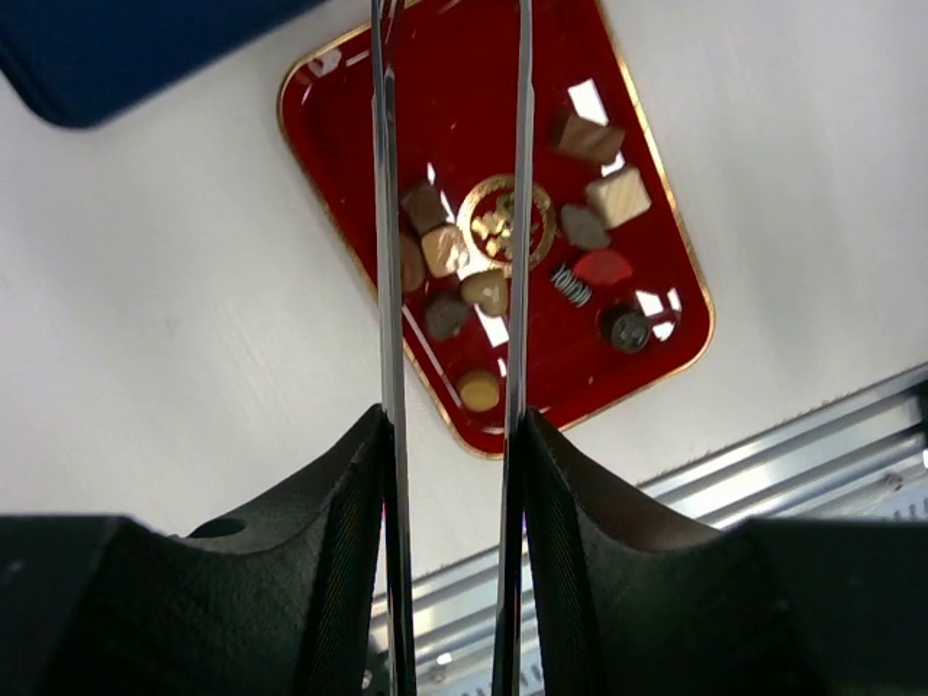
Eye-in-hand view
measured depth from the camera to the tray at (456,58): 29.1 cm.
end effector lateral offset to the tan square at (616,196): Right by 8.6 cm.
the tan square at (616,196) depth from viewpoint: 30.4 cm.
